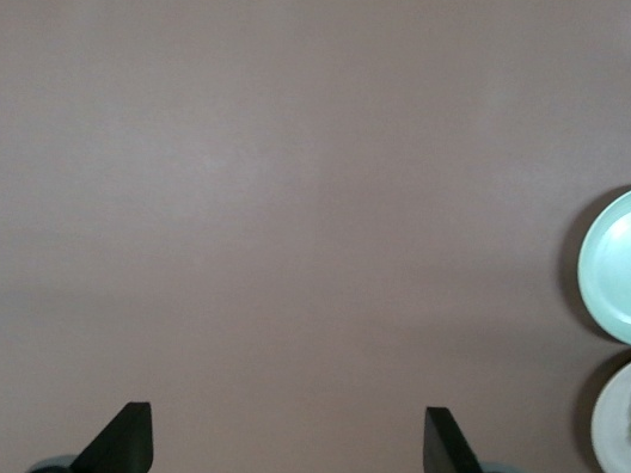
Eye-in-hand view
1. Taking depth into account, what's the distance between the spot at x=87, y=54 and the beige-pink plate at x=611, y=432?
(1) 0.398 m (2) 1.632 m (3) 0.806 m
(3)
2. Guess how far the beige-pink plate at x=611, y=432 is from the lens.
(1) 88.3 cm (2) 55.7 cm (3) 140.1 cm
(2)
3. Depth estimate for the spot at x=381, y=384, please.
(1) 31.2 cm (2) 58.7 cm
(2)
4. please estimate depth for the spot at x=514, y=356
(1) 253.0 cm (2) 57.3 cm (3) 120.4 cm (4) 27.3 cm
(2)
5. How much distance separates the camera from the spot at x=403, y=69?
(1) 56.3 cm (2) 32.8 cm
(1)
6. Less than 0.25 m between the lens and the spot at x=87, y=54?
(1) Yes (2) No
(2)
